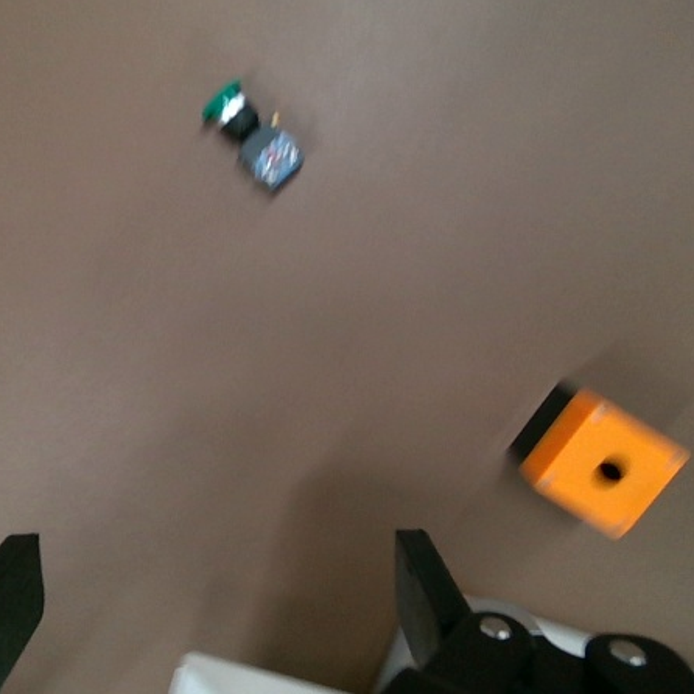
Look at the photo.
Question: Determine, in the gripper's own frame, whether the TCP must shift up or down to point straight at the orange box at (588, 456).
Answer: down

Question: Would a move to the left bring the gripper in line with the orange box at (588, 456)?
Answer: no

